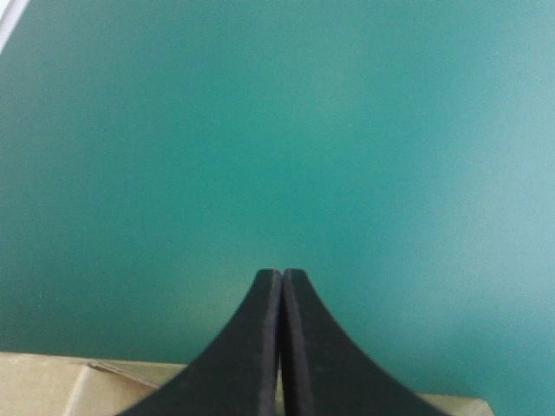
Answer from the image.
please estimate depth for pixel 546,116
In cm, please. Number only.

27.1

How far off is pixel 510,267 from whoever took this picture, in cm? Number only.

25.5

What depth does the camera see pixel 272,125 at, in cm? Number only.

37.4

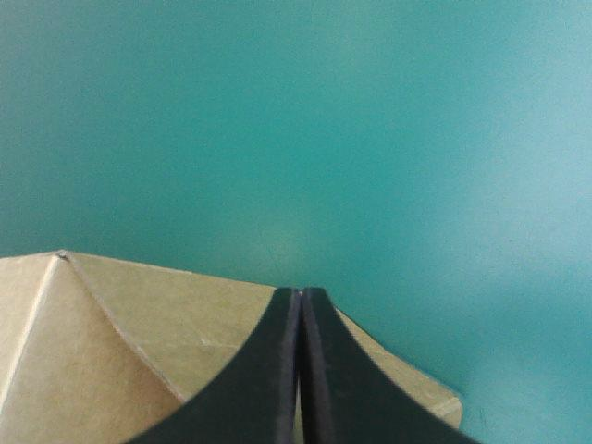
please estimate depth for pixel 366,425
In cm, please. Number only.

6.3

How far off is pixel 101,105 from whoever took this picture, in cm? Number only.

45.6

What depth does the camera see pixel 388,73 at, in cm? Number only.

30.0

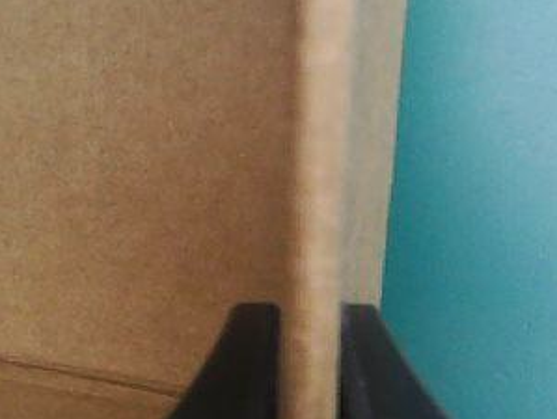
please estimate depth for pixel 99,149
In cm, please. Number only.

17.9

How far off is pixel 492,332 from whoever took this picture, in cm? Number only.

27.7

What depth does the camera see pixel 194,300 at, in cm? Number only.

18.5

